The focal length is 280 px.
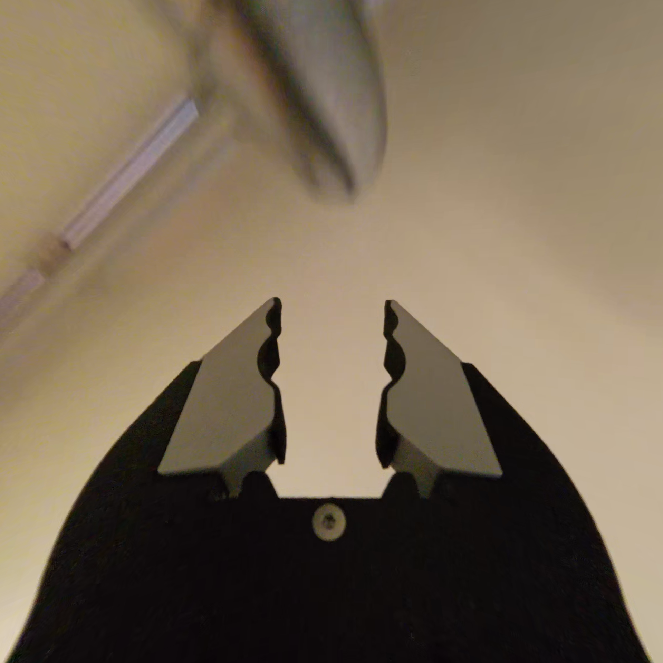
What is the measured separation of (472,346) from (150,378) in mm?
396

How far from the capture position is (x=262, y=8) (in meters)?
0.121

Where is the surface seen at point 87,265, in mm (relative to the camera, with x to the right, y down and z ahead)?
(-349, -94, 398)

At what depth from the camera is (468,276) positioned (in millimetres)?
304

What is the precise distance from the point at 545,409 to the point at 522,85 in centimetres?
34.4

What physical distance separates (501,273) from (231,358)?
30.5 centimetres

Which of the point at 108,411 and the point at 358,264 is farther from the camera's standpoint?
the point at 108,411

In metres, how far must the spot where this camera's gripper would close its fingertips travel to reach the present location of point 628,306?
0.322

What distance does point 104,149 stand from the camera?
0.354 m

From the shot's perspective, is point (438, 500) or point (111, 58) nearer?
point (438, 500)

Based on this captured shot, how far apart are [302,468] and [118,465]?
11.76 inches

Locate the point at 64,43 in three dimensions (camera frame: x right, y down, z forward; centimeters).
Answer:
(-25.7, -27.8, 26.8)

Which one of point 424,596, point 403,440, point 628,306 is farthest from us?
point 628,306

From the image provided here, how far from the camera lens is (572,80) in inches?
11.41

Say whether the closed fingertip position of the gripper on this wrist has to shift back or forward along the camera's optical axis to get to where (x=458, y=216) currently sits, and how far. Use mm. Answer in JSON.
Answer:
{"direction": "forward", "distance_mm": 154}

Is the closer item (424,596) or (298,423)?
(424,596)

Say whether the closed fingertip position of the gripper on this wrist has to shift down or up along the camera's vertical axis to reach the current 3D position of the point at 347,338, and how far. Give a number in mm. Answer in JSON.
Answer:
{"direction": "down", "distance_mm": 22}

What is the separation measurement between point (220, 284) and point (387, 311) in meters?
0.292

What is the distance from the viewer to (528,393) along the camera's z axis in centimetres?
29.1

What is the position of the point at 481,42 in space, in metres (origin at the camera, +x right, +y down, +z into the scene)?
(0.166, -0.318, 0.306)

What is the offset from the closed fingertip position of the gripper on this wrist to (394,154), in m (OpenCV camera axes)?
(0.072, -0.190, 0.169)

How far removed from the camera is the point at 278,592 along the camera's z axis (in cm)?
4.2

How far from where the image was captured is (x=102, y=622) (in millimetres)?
39

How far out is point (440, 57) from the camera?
0.315 meters

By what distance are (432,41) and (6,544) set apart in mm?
829

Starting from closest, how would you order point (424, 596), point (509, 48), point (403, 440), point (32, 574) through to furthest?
point (424, 596), point (403, 440), point (509, 48), point (32, 574)

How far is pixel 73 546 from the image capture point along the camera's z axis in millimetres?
50
